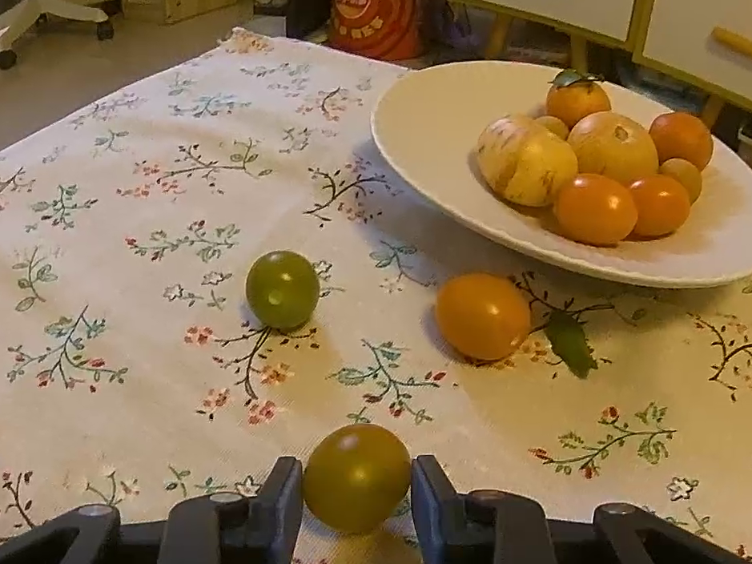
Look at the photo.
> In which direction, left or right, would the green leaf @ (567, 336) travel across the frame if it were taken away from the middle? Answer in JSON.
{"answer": "right"}
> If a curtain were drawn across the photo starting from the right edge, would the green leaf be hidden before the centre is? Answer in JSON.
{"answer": "yes"}
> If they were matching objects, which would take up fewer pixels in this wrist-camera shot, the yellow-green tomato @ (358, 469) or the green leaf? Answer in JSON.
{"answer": "the green leaf"}
